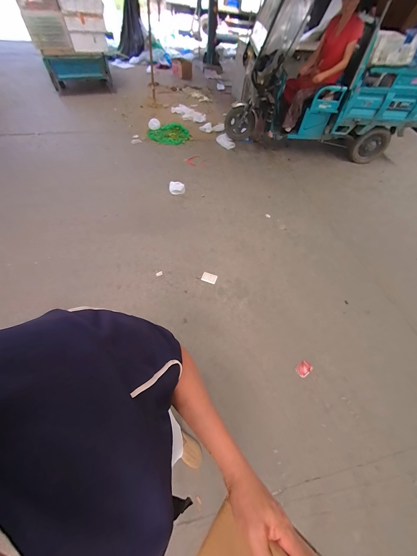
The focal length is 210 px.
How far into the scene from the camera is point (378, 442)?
1140 mm

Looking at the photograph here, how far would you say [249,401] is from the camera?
3.954 feet

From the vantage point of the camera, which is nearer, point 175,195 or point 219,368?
point 219,368

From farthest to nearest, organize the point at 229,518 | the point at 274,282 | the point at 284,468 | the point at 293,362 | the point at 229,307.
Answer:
the point at 274,282 > the point at 229,307 > the point at 293,362 > the point at 284,468 > the point at 229,518

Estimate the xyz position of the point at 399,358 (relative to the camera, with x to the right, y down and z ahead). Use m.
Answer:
(1.322, 0.558, 1.458)

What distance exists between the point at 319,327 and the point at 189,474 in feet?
3.90

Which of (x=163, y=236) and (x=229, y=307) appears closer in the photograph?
(x=229, y=307)

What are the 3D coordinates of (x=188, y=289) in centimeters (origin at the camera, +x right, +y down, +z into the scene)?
(-16.0, 8.7, 164.7)

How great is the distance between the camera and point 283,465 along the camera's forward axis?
1.06m

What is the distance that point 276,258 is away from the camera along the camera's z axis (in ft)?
6.18

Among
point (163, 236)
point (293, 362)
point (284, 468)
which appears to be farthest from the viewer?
point (163, 236)

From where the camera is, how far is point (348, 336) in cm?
152.1

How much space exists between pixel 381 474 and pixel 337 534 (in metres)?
0.36

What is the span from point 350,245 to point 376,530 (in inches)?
77.96

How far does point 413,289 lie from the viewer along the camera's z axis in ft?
5.80

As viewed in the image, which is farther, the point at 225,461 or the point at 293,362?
the point at 293,362

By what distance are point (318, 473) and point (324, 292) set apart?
1147 mm

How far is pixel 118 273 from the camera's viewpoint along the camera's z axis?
1800mm

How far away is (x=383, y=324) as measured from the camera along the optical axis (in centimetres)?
159.4

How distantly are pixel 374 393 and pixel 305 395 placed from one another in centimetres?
45.8

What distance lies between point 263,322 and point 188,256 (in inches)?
31.82

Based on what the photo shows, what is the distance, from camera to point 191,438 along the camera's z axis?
1075 mm

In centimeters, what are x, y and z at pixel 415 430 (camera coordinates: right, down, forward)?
(118.7, 87.1, 120.5)
